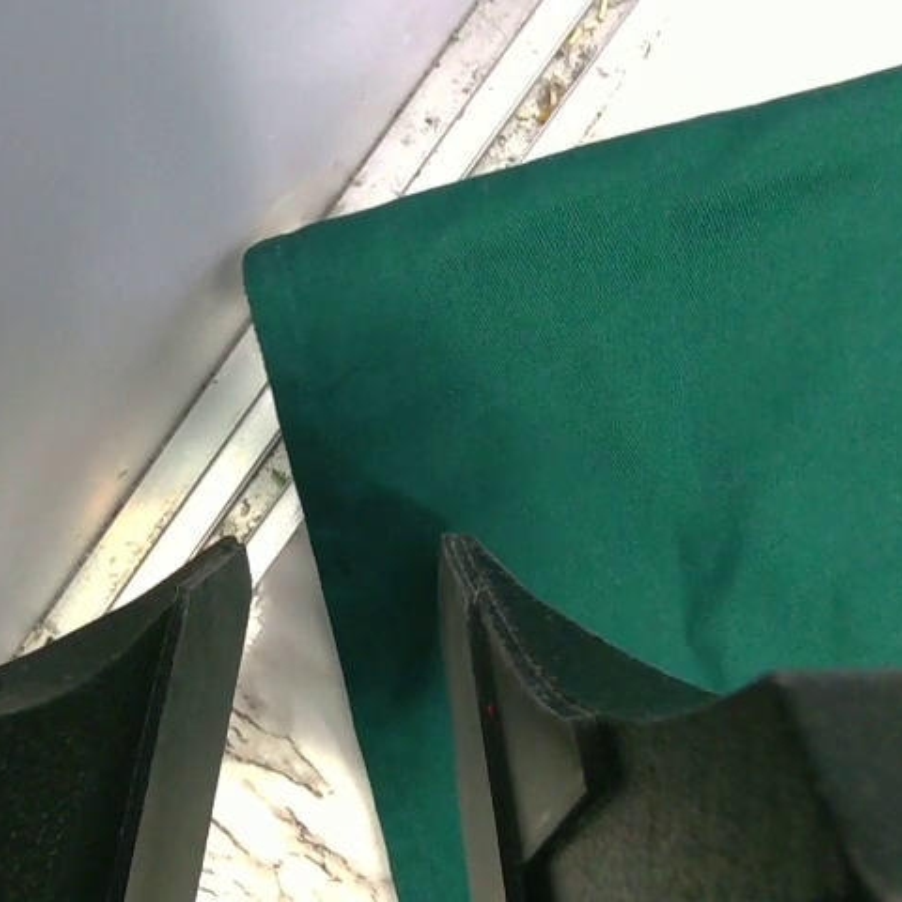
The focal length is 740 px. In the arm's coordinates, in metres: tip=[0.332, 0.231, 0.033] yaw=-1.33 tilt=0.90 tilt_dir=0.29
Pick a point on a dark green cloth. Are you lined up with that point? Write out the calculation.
Dark green cloth: at (660, 361)
Spot straight below the gripper: (343, 550)
Error right in the image ~ 0.065 m
Error up in the image ~ 0.039 m
Image right, in the arm's axes = (cos(yaw), sin(yaw)) = (cos(-1.33), sin(-1.33)) = (0.238, -0.971)
Image up, in the arm's axes = (-sin(yaw), cos(yaw)) = (0.971, 0.238)
Move = error right * image right + error up * image up = 0.065 * (0.238, -0.971) + 0.039 * (0.971, 0.238) = (0.053, -0.054) m
New position = tip + move = (0.332, 0.231) + (0.053, -0.054) = (0.385, 0.177) m
Length of the move = sqrt(0.053**2 + (-0.054)**2) = 0.076 m
Lined up (within 0.02 m)? 0.076 >= 0.02, so no
